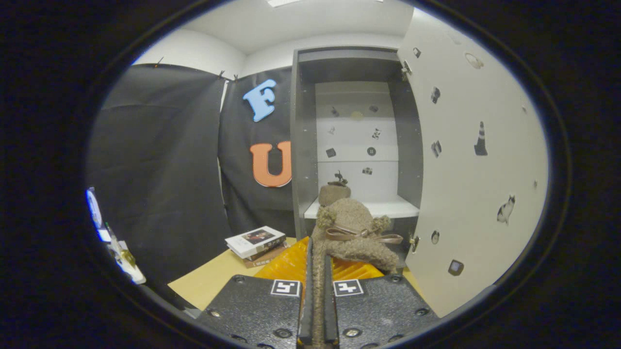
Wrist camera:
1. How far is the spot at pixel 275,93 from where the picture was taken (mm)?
894 mm
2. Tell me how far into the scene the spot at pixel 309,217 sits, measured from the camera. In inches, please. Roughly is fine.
17 in
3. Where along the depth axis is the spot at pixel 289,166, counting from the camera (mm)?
900 mm
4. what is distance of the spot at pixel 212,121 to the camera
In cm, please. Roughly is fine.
90 cm
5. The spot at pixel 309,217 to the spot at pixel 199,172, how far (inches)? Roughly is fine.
34 in
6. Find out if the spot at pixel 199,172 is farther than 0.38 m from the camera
Yes
